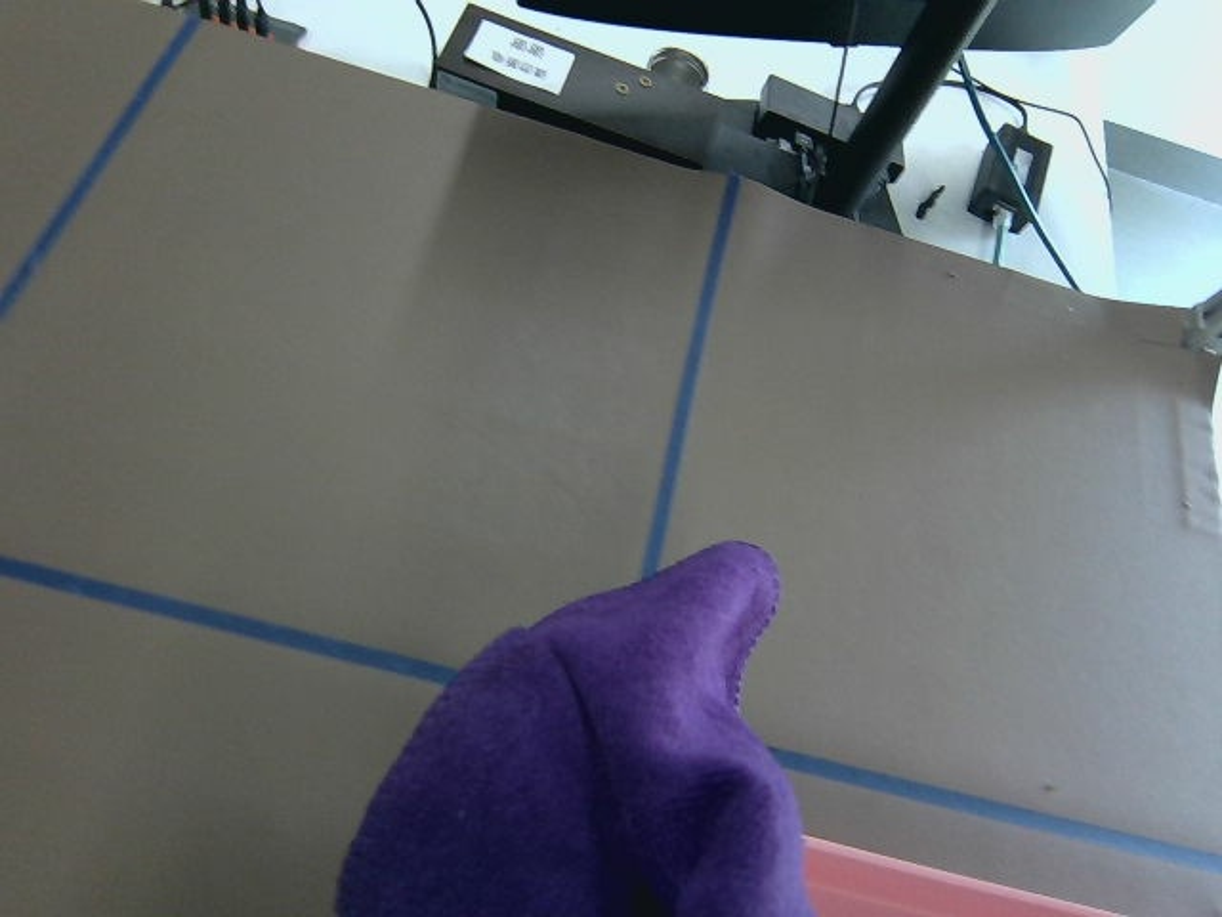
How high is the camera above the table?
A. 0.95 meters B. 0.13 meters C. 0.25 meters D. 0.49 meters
D

